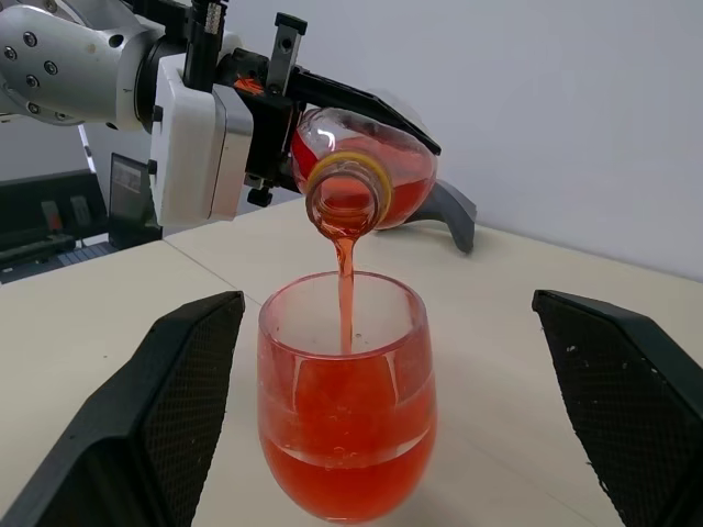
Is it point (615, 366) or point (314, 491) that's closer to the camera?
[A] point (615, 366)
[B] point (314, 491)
[A]
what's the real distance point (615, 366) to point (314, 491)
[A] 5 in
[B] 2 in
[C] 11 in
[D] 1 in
[A]
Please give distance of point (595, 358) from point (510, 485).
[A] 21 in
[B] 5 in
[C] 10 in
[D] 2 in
[C]
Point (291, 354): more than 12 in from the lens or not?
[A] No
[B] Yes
[A]
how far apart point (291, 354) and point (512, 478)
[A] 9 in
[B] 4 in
[A]
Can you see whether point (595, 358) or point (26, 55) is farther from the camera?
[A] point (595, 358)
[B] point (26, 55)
[B]
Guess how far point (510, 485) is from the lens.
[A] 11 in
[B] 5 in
[A]
